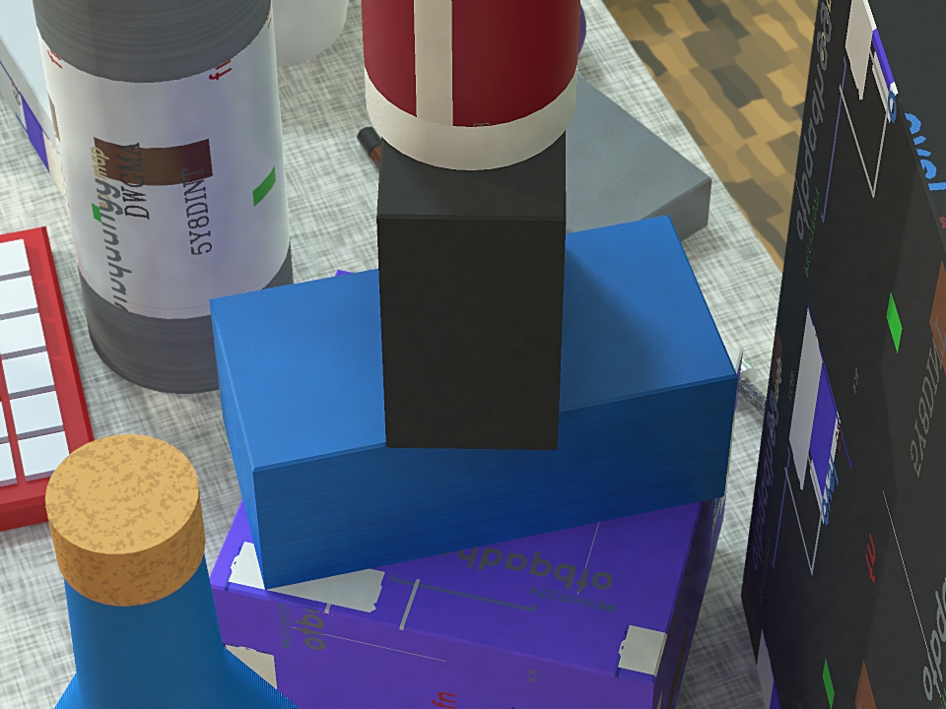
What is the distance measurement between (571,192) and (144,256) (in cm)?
17.0

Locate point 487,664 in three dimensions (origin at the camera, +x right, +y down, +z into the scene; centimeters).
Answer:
(0.4, 8.8, 73.1)

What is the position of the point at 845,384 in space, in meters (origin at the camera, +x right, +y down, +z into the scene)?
(0.097, 0.008, 0.669)

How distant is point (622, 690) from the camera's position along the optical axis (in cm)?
72.3

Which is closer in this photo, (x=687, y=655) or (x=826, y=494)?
(x=826, y=494)

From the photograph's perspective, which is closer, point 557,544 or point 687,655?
point 557,544

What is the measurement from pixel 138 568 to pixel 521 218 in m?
0.172

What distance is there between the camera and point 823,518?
0.713 meters

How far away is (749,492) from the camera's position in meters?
0.888

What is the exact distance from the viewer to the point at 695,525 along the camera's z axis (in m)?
0.754

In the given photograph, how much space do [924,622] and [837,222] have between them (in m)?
0.113

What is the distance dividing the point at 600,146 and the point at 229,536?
0.908 ft

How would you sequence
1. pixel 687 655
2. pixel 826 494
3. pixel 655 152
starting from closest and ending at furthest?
pixel 826 494 → pixel 687 655 → pixel 655 152

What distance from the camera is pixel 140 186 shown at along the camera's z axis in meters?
0.840

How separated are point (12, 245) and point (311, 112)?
13.9 cm

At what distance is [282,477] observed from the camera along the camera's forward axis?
701mm

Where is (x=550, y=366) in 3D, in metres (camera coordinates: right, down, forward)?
(0.020, 0.003, 0.674)

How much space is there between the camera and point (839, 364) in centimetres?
67.6

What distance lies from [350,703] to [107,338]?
20.4 centimetres

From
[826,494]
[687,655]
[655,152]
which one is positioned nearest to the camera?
[826,494]

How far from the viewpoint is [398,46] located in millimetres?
621

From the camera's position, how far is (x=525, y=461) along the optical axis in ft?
2.373
